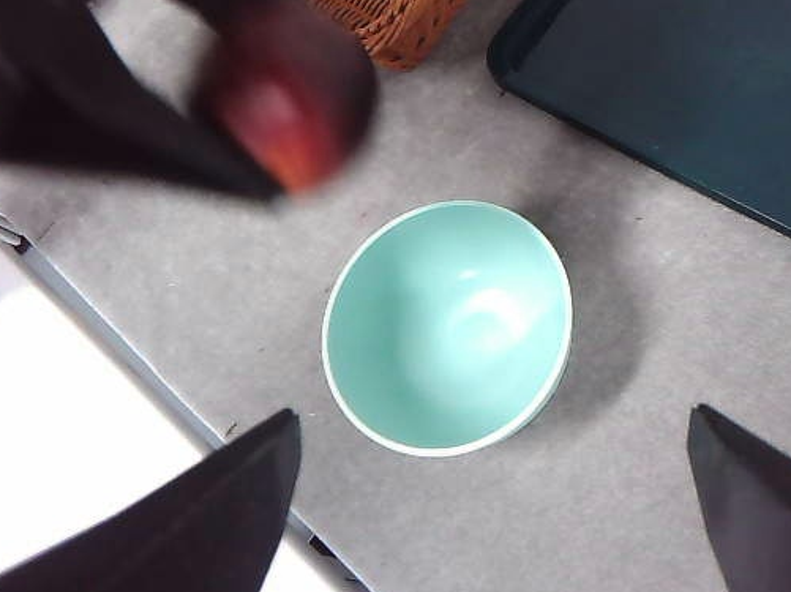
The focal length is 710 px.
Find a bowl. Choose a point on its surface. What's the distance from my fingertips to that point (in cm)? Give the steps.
Where the fingertips would meet: at (499, 430), depth ≈ 12.3 cm
Bowl: at (447, 321), depth ≈ 37.9 cm
Ahead = object depth - fingertip depth = 37.9 - 12.3 = 25.6 cm
Right of the fingertips ≈ -2.6 cm
Down from the fingertips ≈ 0.3 cm
Straight-line distance = sqrt(ahead^2 + right^2 + down^2) = sqrt(25.6^2 + (-2.6)^2 + 0.3^2) = 25.7 cm
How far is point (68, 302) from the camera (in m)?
0.467
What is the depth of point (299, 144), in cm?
18.2
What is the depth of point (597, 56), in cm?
41.3
